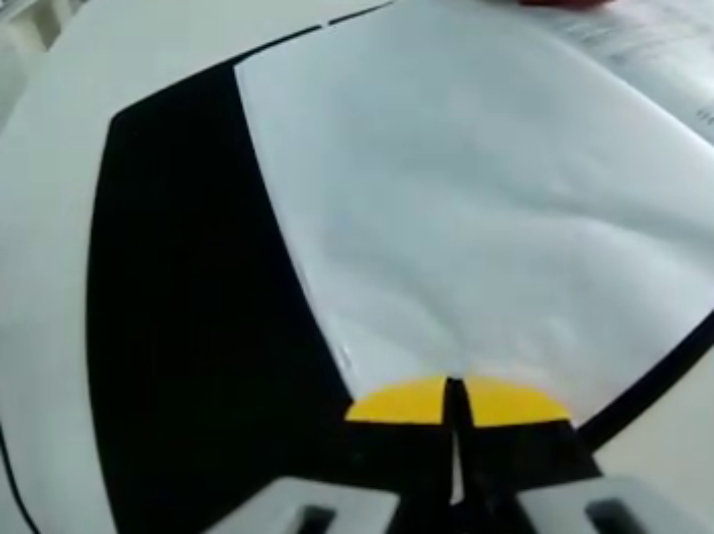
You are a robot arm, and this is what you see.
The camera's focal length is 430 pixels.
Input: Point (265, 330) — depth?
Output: approx. 0.156 m
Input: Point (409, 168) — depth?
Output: approx. 0.183 m
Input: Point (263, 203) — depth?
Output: approx. 0.193 m
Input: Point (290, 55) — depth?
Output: approx. 0.269 m
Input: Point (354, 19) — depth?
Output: approx. 0.283 m
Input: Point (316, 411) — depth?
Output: approx. 0.135 m
